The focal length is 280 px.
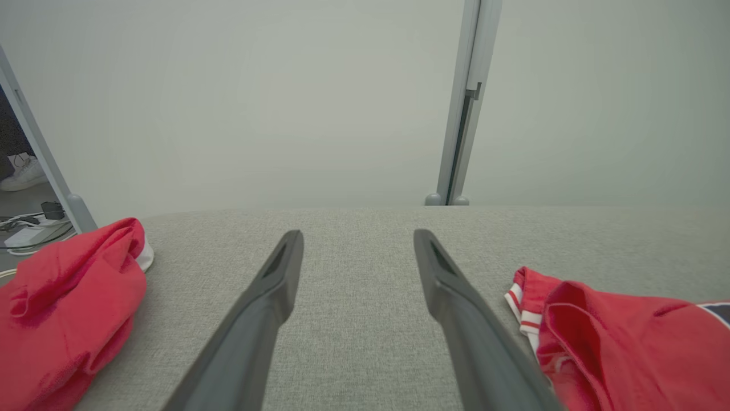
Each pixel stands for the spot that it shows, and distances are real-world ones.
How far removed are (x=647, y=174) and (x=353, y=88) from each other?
2.472 ft

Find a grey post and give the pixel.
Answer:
(462, 103)

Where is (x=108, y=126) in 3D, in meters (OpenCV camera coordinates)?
(-0.600, -0.214, 0.633)

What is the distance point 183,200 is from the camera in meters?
0.735

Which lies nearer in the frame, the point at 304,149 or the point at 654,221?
the point at 654,221

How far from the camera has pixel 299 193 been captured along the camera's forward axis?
2.374 feet

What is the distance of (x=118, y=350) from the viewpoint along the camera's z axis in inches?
6.96

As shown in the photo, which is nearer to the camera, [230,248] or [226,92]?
[230,248]

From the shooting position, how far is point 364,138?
0.651 m

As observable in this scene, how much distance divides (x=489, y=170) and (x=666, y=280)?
1.518 feet

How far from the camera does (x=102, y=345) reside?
0.524 feet

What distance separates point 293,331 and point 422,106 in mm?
554

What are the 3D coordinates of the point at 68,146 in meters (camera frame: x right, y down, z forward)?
(-0.731, -0.176, 0.656)

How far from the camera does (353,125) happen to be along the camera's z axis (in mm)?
636

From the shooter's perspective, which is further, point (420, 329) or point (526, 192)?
point (526, 192)

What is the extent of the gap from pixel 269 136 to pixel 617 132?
0.804 metres

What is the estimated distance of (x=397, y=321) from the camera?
21.6cm

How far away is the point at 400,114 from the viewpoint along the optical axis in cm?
62.4
